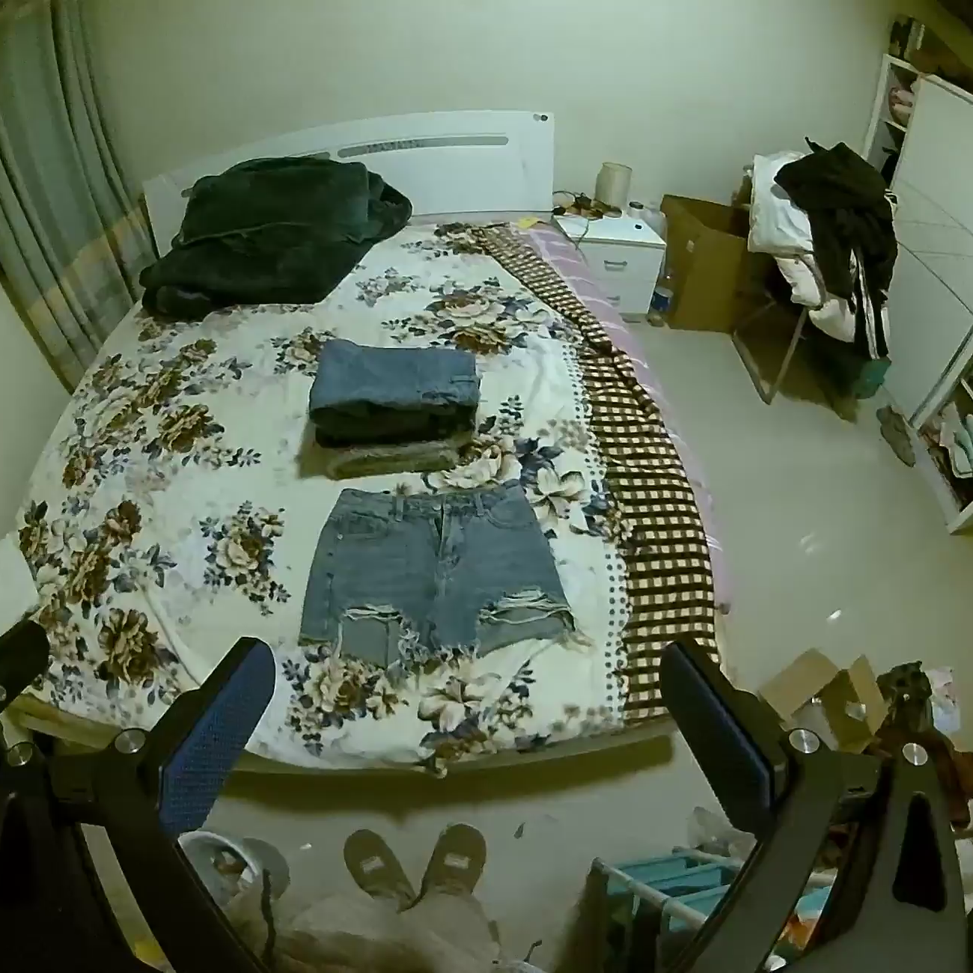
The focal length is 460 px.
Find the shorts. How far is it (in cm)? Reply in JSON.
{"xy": [438, 575], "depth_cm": 82.6}
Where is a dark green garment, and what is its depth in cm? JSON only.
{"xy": [272, 231], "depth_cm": 130.5}
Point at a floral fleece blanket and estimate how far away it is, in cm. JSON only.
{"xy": [177, 508], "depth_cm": 91.3}
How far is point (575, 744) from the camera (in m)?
0.751
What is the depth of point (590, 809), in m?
1.002
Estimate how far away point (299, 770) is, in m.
0.735
